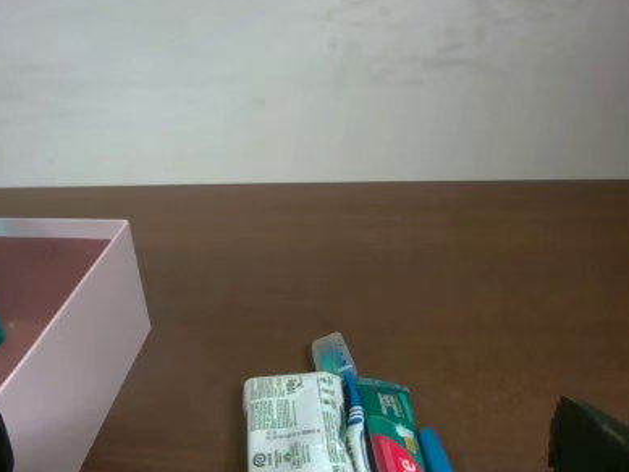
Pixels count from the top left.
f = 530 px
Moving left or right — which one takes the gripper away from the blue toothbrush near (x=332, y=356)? Left
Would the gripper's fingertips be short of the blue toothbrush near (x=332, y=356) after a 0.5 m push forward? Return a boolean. False
